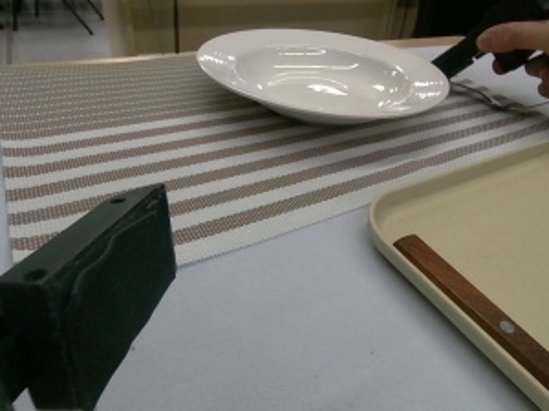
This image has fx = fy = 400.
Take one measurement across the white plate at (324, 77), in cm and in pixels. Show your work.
True size: about 19.8 cm
Edge pixels: (200, 63), (448, 91)
Size in pixels = sqrt((448 - 200)^2 + (91 - 63)^2) = 250 px
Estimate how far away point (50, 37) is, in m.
2.519
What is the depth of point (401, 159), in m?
0.291
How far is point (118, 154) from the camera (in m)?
0.251
